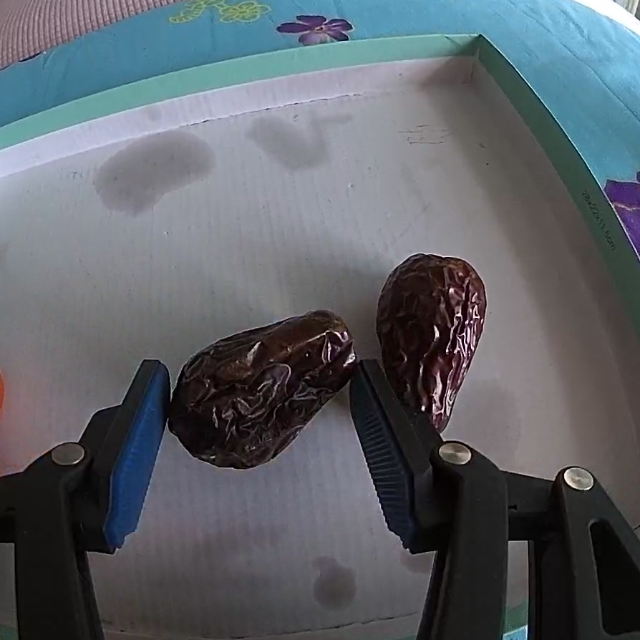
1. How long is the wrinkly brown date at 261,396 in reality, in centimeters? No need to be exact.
6 centimeters
